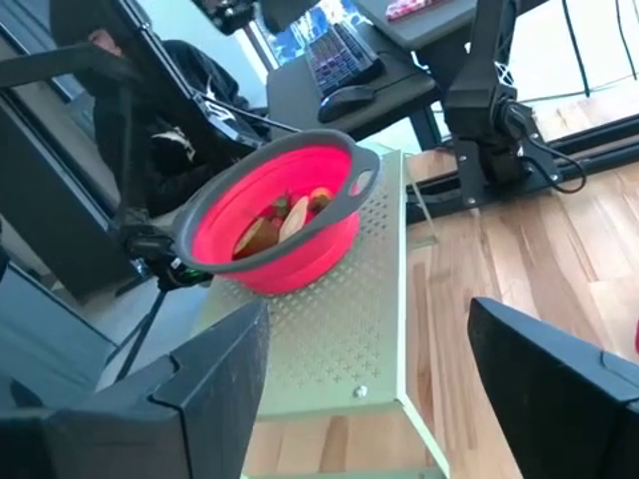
the surface at (157, 309) z-depth: 100.0 in.
less depth (the surface at (55, 244) vs the surface at (629, 363)): The surface at (629, 363).
camera depth of the surface at (498, 391): 3.5 in.
range to the surface at (583, 304): 17.1 in.
distance from camera to the surface at (543, 305): 17.9 in.
